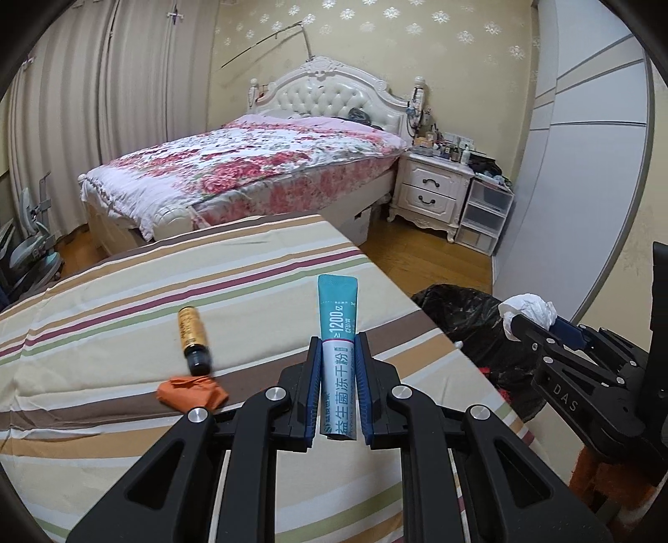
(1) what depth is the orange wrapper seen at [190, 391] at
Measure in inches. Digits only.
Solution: 6.4
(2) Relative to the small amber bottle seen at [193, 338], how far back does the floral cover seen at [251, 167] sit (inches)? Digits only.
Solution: 19.5
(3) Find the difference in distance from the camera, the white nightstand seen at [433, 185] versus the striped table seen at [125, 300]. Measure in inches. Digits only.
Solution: 53.8
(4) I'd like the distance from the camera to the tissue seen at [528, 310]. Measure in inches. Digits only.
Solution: 6.4
